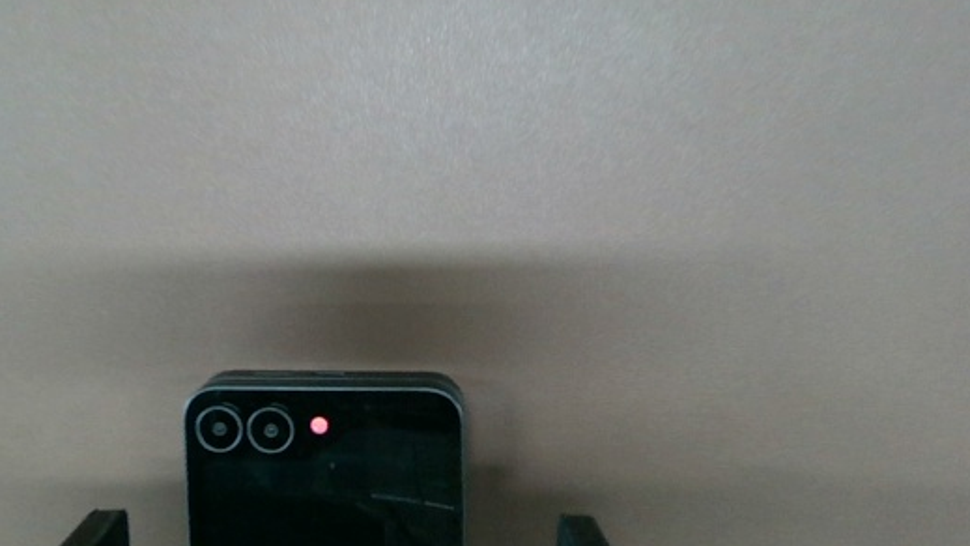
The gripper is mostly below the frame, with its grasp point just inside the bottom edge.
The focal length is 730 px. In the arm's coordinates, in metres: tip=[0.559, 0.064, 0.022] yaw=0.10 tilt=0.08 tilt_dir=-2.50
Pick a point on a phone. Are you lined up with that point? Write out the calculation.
Phone: pixel (324, 477)
Where the gripper would land: (348, 518)
Gap right in the image ≈ -0.006 m
Gap up in the image ≈ 0.010 m
Image right, in the arm's axes = (cos(yaw), sin(yaw)) = (cos(0.10), sin(0.10)) = (0.995, 0.100)
Image up, in the arm's axes = (-sin(yaw), cos(yaw)) = (-0.100, 0.995)
Move = gap right × image right + gap up × image up = -0.006 × (0.995, 0.100) + 0.010 × (-0.100, 0.995) = (-0.007, 0.009) m
New position = tip + move = (0.559, 0.064) + (-0.007, 0.009) = (0.552, 0.073) m
Length of the move = √((-0.007)² + 0.009²) = 0.011 m
Lined up (within 0.02 m)? 0.011 < 0.02, so yes
